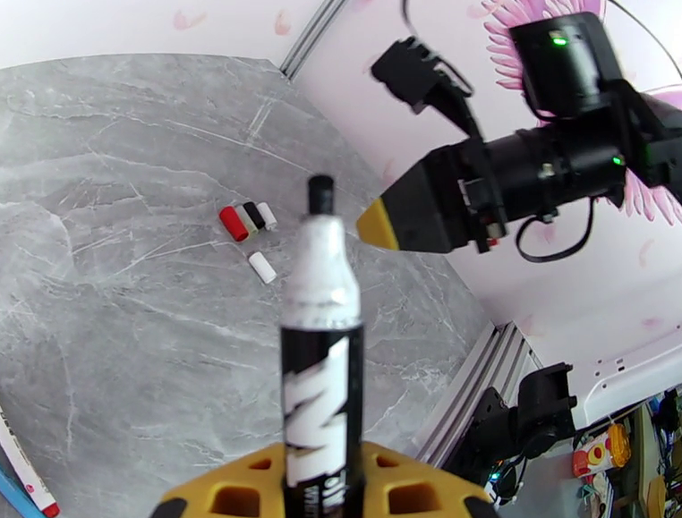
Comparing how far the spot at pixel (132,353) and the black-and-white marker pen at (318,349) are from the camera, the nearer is the black-and-white marker pen at (318,349).
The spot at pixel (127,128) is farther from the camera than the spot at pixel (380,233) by 145 mm.
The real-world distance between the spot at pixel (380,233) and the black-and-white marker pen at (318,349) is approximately 190 mm.
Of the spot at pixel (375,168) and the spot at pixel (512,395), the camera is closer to the spot at pixel (512,395).
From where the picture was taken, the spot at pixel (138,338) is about 267 mm away.
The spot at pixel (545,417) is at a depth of 315 mm.
